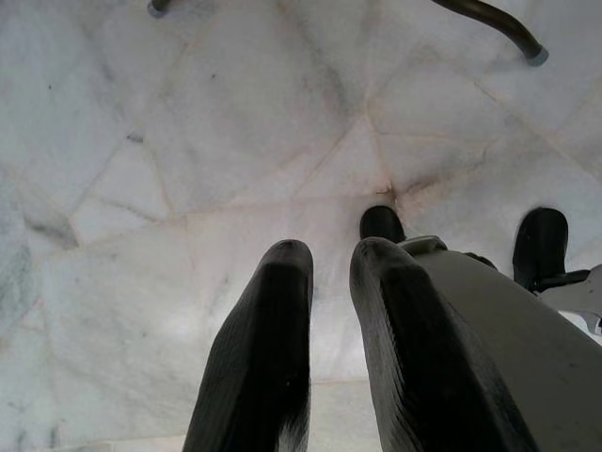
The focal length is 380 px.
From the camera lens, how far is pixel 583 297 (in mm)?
483

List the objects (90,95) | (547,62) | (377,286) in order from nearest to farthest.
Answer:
(377,286) < (547,62) < (90,95)

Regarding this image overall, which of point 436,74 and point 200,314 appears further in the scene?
point 200,314

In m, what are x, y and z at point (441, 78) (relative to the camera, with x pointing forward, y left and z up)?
(0.635, -0.230, 0.243)

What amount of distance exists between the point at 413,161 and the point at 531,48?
0.235 m

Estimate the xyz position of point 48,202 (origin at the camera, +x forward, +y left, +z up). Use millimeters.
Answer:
(743, 499, 42)

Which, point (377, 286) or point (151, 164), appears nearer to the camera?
point (377, 286)

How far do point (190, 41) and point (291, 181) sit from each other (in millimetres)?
309

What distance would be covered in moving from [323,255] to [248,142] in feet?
0.783

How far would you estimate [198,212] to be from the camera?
2.292 feet

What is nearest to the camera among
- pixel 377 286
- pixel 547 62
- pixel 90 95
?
pixel 377 286

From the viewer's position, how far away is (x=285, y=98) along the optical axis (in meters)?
0.666

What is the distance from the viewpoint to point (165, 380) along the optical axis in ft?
2.417

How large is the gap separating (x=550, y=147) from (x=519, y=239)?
15.8 centimetres

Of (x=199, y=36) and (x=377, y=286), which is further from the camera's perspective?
(x=199, y=36)

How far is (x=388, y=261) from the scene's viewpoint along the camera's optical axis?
8.0 cm

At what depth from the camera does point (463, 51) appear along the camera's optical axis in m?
0.629

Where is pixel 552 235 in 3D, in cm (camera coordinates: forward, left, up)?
(60.8, -39.9, -1.9)

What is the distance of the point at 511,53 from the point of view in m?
0.620

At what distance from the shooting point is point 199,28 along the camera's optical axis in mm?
677

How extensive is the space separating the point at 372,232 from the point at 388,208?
0.175 ft

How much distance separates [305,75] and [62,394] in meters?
0.786

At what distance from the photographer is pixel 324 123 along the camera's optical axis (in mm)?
660
